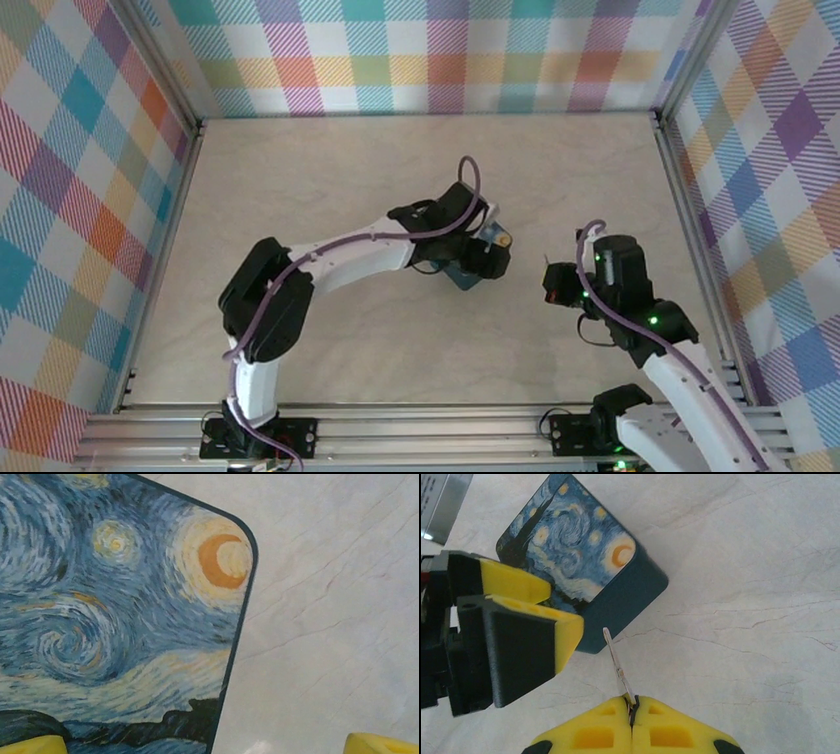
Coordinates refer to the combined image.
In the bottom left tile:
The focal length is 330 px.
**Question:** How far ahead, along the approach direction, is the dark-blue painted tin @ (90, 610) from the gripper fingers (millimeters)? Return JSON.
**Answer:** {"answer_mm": 23}

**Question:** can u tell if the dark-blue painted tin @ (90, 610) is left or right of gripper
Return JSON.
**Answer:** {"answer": "left"}

